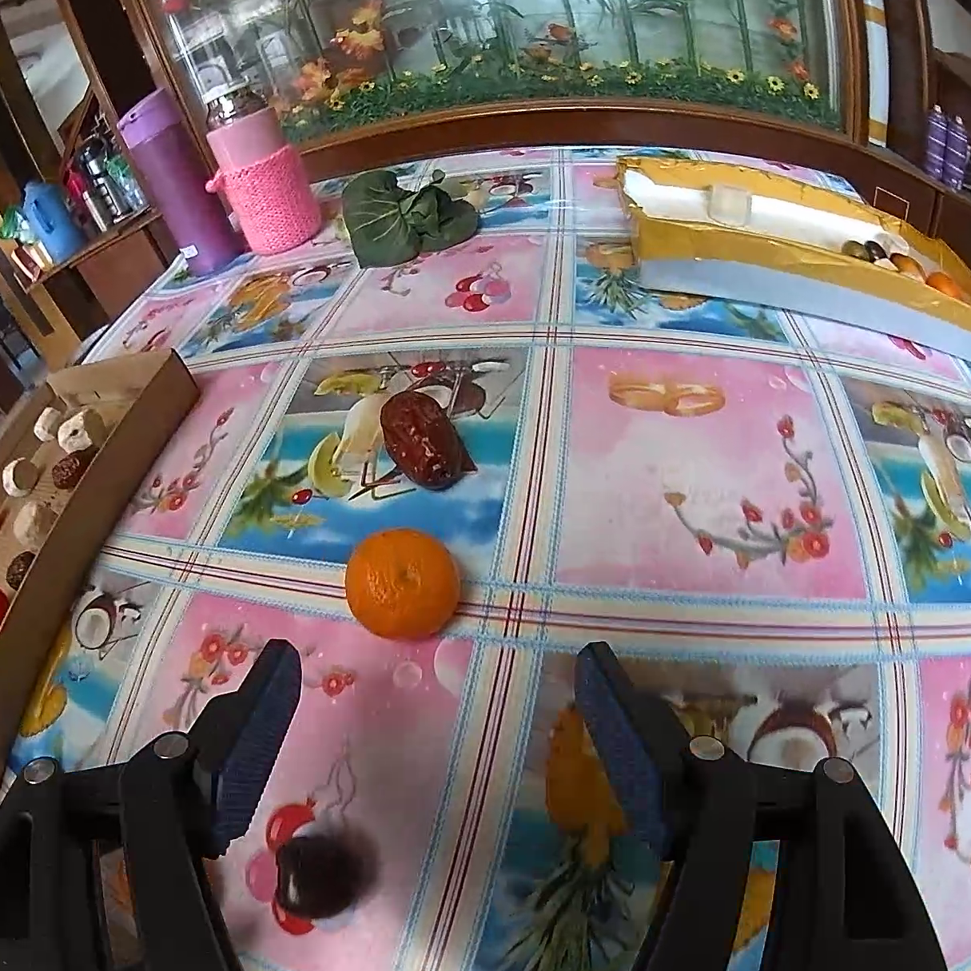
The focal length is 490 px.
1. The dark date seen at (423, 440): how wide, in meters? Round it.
0.03
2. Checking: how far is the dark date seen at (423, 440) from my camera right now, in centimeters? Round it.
18
